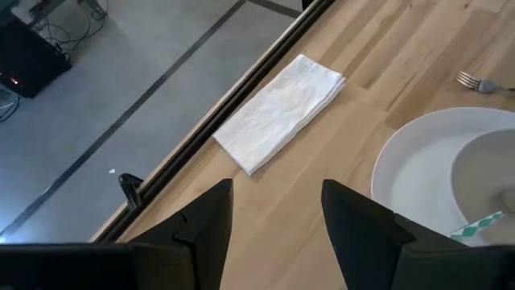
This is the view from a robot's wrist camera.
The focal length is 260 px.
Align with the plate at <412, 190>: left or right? Right
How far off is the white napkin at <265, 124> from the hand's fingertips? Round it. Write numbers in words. Fourteen inches
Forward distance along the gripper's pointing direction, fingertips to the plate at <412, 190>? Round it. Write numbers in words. Nine inches
